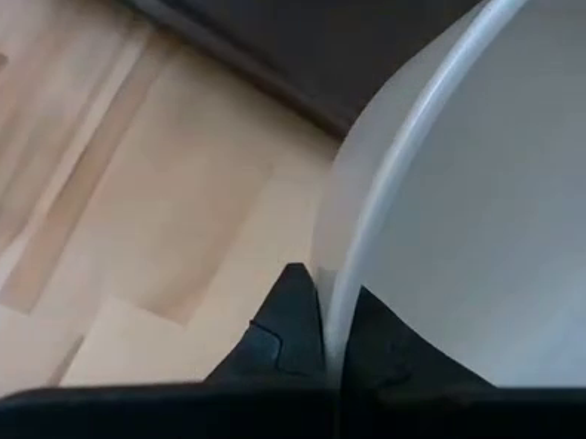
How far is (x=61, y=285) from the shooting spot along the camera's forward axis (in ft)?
0.72

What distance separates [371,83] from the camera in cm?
27.2

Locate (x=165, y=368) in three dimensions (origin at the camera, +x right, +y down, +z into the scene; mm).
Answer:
(-66, 77, 248)

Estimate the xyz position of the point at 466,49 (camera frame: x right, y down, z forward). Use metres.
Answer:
(0.027, -0.026, 0.074)

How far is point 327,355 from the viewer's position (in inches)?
2.88

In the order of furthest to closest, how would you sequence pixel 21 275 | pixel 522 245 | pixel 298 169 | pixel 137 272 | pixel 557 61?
pixel 298 169, pixel 137 272, pixel 21 275, pixel 522 245, pixel 557 61

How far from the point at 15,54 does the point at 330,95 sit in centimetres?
15.1

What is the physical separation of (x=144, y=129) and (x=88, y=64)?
37mm

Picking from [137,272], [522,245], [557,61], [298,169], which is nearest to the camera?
[557,61]

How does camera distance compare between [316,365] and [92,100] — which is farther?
[92,100]

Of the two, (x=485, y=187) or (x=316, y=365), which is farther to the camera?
(x=485, y=187)

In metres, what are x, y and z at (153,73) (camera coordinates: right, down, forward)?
(-0.065, -0.068, 0.220)

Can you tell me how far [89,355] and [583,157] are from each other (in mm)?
219

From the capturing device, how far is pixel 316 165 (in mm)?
267

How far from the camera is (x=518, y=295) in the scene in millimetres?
154

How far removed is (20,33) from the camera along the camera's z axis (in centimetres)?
19.4

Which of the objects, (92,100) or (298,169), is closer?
(92,100)

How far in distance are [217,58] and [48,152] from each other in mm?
85

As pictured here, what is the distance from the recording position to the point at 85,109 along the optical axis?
21.0 cm

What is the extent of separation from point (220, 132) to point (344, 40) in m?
0.09

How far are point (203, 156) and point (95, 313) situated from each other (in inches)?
3.61

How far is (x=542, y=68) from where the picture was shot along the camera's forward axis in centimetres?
12.4

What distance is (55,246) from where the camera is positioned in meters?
0.21
